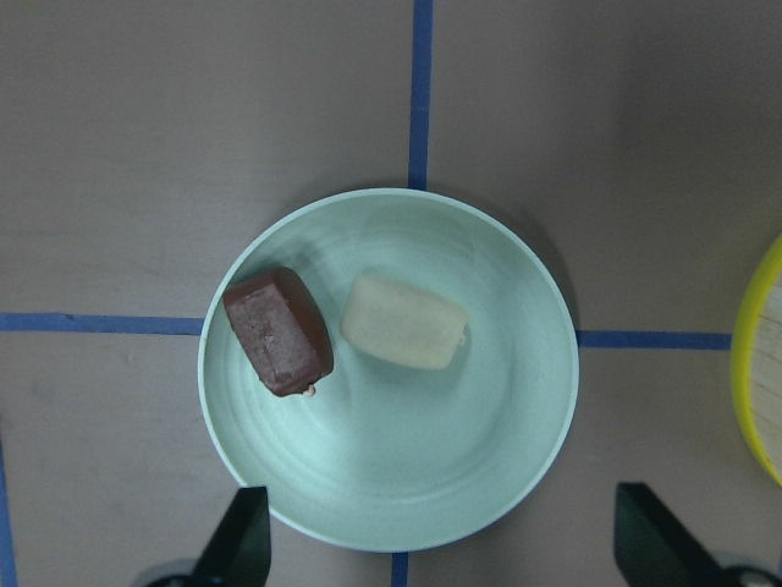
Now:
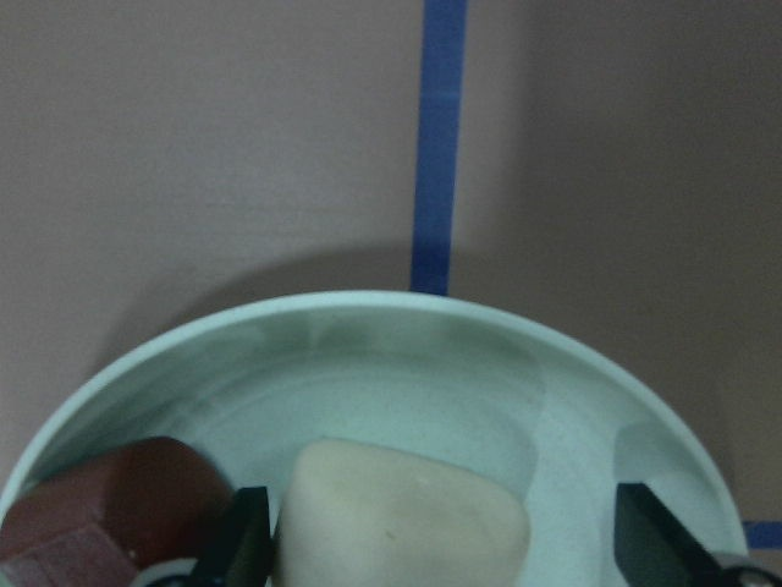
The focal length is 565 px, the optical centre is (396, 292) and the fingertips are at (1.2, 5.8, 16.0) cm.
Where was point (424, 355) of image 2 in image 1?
[416, 231]
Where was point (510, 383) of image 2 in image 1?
[457, 247]
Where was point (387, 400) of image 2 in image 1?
[397, 258]
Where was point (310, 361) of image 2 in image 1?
[360, 236]
